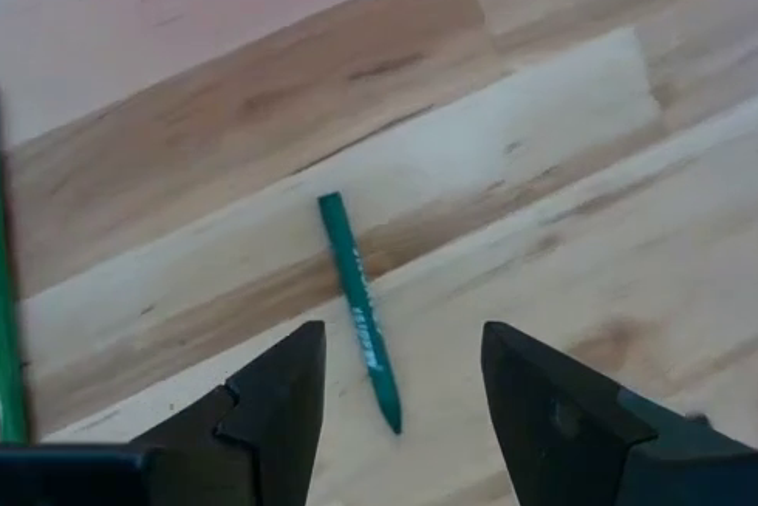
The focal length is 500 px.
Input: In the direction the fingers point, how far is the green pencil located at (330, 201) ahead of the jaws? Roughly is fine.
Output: 0.07 m
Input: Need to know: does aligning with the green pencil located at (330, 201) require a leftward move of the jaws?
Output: yep
